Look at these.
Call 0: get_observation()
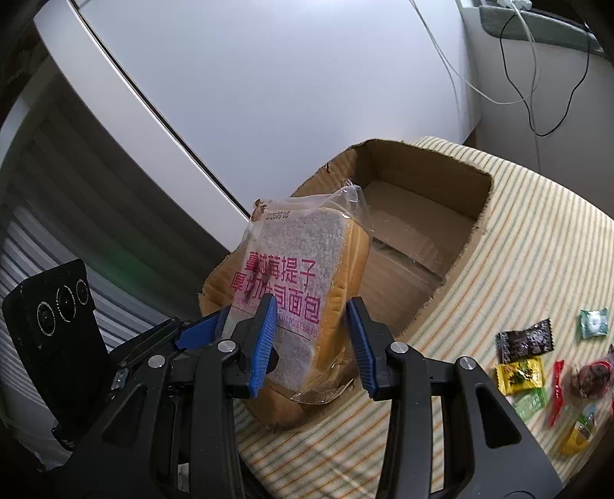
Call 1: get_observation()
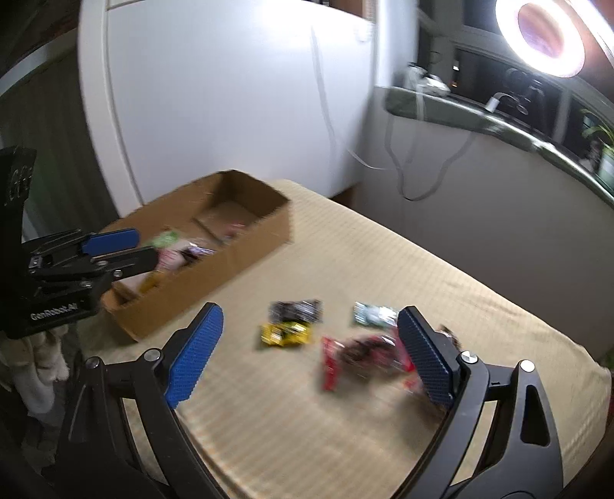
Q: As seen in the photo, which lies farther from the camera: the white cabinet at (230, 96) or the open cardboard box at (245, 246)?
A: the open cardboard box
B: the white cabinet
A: B
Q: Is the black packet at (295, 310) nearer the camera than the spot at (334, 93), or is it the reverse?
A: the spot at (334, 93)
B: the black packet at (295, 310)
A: B
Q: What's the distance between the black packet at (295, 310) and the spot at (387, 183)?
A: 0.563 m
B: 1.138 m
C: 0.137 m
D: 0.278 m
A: A
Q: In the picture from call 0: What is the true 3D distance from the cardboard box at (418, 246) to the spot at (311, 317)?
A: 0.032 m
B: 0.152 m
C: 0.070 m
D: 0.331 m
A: B
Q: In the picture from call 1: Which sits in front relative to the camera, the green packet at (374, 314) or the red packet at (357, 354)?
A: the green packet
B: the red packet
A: B
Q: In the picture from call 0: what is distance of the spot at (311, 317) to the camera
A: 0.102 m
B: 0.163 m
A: A
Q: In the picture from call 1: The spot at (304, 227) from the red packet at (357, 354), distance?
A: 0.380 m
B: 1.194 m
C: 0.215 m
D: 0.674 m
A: C
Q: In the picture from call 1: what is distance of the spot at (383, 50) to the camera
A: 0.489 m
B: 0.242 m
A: A
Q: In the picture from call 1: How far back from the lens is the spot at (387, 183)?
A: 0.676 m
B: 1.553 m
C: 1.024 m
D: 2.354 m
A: A
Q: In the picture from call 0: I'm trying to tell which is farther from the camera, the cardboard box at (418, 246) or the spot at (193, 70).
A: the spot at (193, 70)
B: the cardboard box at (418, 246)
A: B
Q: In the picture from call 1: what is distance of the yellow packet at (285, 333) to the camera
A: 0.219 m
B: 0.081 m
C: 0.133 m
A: A
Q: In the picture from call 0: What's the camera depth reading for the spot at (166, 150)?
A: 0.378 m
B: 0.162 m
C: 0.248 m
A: B
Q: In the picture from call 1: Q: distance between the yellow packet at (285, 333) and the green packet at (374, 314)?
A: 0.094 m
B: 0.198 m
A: A
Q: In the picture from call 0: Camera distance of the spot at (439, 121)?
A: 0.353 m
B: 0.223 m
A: A
